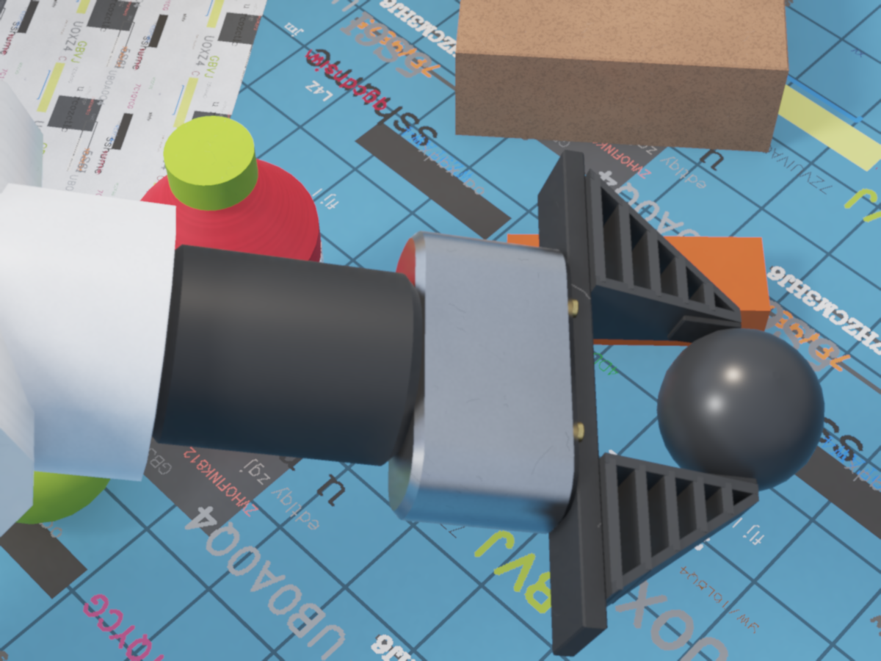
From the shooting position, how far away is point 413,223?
679 mm

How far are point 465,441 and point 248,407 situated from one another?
5.1cm

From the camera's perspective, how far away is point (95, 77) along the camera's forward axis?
2.388ft

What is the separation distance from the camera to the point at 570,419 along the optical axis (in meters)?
0.379

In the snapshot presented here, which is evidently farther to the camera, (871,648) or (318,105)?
(318,105)

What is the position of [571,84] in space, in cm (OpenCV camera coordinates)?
(5.6, -10.4, 67.4)

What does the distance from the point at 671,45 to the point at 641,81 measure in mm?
20

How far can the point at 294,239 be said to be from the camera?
1.788 ft

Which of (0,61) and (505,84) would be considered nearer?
(505,84)

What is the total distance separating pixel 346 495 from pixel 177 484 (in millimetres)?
65

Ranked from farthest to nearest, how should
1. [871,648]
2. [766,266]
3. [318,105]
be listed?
[318,105]
[766,266]
[871,648]

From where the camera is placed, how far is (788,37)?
740 mm

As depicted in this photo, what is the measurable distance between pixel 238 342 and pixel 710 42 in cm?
36.7

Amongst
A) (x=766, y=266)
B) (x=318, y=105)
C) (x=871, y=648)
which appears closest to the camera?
(x=871, y=648)

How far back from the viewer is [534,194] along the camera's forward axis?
2.255 feet

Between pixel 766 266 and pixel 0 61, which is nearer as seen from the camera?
pixel 766 266

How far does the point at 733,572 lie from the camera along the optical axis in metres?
0.585

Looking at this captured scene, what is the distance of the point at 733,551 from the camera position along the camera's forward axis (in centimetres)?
59.0

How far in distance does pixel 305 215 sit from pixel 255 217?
2.5 cm

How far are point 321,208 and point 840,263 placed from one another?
22.1cm

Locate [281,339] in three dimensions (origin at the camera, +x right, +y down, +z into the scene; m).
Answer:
(-0.036, 0.002, 0.361)

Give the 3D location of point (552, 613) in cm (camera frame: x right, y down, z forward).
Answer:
(2.7, 6.8, 38.3)

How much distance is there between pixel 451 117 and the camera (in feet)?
2.340
